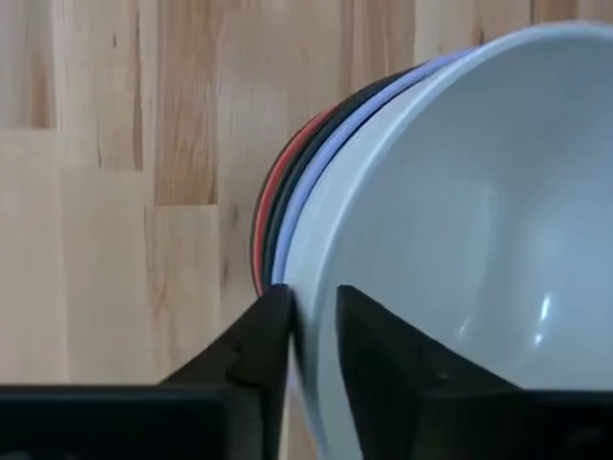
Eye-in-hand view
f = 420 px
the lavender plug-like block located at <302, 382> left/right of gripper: not in this picture
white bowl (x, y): <508, 230>
